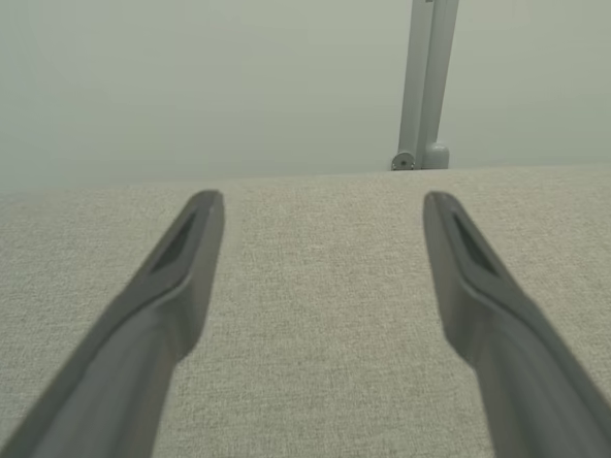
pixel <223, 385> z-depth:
0.260m
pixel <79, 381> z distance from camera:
0.066m
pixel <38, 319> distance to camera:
0.300m
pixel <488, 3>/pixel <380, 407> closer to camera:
pixel <380, 407>
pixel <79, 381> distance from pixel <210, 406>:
0.197m
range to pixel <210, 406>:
0.251m
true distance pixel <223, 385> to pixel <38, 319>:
0.125m
